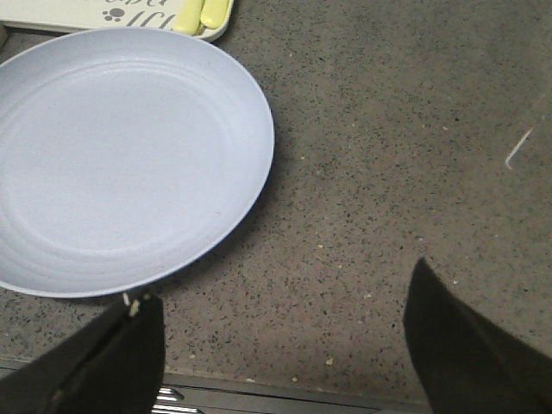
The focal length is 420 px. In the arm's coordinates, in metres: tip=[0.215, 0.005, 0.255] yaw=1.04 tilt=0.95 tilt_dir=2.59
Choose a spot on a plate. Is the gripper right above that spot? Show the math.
Plate: at (136, 131)
Going straight down, the gripper lands at: (278, 401)
Offset right in the picture ≈ -0.108 m
Offset up in the picture ≈ 0.190 m
Picture right, in the arm's axes = (cos(yaw), sin(yaw)) = (cos(1.04), sin(1.04)) = (0.506, 0.862)
Picture up, in the arm's axes = (-sin(yaw), cos(yaw)) = (-0.862, 0.506)
Move = offset right × picture right + offset up × picture up = -0.108 × (0.506, 0.862) + 0.190 × (-0.862, 0.506) = (-0.218, 0.003) m
Target = tip + move = (0.215, 0.005) + (-0.218, 0.003) = (-0.003, 0.008) m
Distance to move = √((-0.218)² + 0.003²) = 0.218 m
Lined up (within 0.02 m)? 0.218 ≥ 0.02, so no
